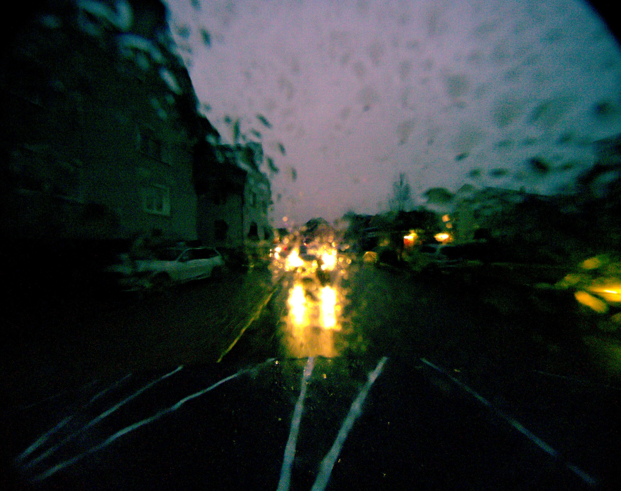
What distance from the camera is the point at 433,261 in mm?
10253

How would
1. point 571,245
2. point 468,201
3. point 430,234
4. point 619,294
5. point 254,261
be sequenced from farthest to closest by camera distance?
point 468,201 > point 430,234 > point 254,261 > point 571,245 > point 619,294

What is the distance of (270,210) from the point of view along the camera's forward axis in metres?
25.4

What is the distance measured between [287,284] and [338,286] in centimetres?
231

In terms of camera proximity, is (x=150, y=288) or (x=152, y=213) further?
(x=152, y=213)

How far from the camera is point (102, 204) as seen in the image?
704 centimetres

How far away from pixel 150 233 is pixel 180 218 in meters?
1.79

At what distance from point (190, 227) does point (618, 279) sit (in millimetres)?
13884

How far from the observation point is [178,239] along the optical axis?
10.2 metres

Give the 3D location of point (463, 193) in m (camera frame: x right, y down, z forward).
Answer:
(21.97, -7.85, 31.46)

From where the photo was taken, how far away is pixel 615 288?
13.6 feet

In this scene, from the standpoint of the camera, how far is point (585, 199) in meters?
9.12

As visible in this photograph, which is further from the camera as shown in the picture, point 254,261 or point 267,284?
point 254,261

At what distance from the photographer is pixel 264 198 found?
23009 mm

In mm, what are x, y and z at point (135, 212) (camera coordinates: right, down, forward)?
(-6599, -1312, 8140)

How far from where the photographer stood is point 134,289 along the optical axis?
5969 mm

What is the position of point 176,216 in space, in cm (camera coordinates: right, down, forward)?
(-626, -146, 1007)

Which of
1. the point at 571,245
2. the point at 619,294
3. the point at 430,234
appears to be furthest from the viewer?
the point at 430,234

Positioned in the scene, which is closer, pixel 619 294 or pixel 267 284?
pixel 619 294

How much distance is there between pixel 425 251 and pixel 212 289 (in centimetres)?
1018

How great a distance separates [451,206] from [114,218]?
38525 mm

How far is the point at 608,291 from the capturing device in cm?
420

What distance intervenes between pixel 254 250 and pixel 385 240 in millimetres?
16185
